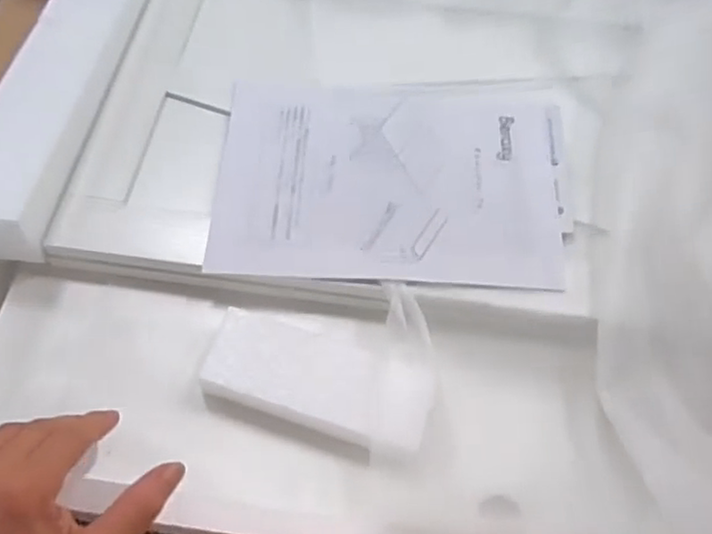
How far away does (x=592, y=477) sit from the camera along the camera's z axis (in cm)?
48.6

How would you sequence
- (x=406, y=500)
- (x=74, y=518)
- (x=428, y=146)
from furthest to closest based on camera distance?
(x=428, y=146) > (x=406, y=500) > (x=74, y=518)

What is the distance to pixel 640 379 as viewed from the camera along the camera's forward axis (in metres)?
0.498

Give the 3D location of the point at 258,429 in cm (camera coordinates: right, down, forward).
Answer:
(-7.3, 12.2, 51.0)

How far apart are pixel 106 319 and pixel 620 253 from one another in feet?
1.332

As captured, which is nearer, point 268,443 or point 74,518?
point 74,518

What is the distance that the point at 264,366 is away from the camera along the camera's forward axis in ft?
1.619

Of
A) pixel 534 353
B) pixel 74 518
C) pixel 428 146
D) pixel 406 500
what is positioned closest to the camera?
pixel 74 518

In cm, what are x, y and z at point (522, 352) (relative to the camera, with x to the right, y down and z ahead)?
(12.7, 6.5, 51.7)

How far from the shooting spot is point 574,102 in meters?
0.634

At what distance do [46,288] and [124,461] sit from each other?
0.165 m

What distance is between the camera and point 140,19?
2.177 ft

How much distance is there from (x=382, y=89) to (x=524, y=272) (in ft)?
0.748

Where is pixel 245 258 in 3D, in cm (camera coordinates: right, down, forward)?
(-8.7, -0.7, 53.9)

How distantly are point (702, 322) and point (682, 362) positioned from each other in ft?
0.103

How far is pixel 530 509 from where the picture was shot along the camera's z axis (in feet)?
1.572

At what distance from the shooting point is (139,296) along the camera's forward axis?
1.808ft

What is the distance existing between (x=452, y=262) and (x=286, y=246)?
0.134m

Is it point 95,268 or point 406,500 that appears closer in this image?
point 406,500

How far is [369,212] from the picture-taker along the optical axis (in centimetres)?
56.3

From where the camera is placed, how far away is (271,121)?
61.3 cm

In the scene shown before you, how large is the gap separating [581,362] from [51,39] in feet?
1.756

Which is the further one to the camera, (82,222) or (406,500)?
(82,222)
